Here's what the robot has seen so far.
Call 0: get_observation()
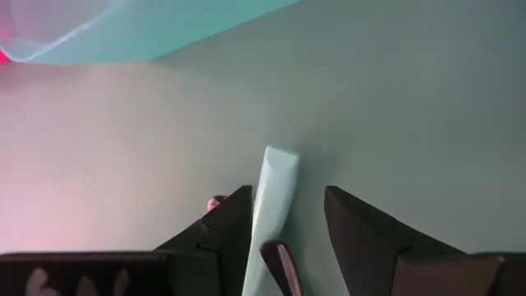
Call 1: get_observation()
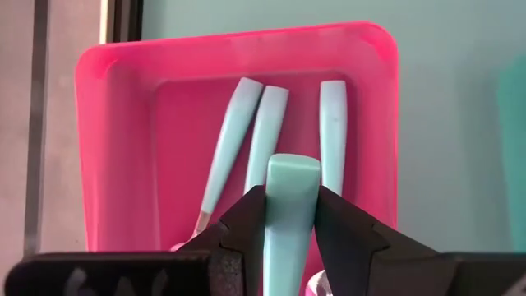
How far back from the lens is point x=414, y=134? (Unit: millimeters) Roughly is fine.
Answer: 188 mm.
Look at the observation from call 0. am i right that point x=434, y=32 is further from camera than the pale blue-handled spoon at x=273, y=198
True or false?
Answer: False.
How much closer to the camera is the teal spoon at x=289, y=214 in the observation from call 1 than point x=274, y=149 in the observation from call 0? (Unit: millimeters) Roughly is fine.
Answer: 50 mm.
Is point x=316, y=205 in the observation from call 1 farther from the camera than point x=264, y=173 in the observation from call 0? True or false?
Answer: False.
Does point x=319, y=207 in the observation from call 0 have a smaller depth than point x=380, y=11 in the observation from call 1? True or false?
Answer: True.
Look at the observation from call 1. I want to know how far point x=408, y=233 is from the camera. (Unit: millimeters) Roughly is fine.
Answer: 194 mm.
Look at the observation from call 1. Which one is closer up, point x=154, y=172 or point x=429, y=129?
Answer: Point x=429, y=129.
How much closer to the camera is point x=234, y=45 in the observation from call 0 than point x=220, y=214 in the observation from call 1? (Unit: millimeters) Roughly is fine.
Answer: 64 mm.
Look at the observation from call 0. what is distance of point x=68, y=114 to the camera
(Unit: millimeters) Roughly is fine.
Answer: 214 mm.
